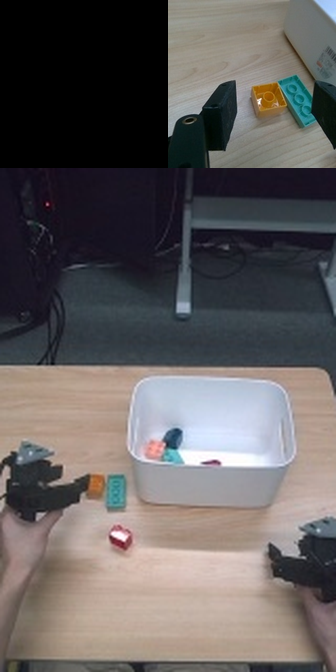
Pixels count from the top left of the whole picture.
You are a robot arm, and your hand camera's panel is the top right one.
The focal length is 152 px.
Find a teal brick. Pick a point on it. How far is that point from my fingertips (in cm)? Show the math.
Where the fingertips would meet: at (272, 94), depth ≈ 11.4 cm
Teal brick: at (297, 100), depth ≈ 18.6 cm
Ahead = object depth − fingertip depth = 18.6 − 11.4 = 7.2 cm
Right of the fingertips ≈ 3.6 cm
Down from the fingertips ≈ 1.2 cm
Total distance = √(ahead² + right² + down²) = √(7.2² + 3.6² + 1.2²) = 8.1 cm
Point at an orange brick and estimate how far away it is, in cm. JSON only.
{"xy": [269, 100], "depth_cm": 17.9}
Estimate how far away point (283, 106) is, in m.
0.165
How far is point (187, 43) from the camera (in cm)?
22.0
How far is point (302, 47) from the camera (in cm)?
21.2
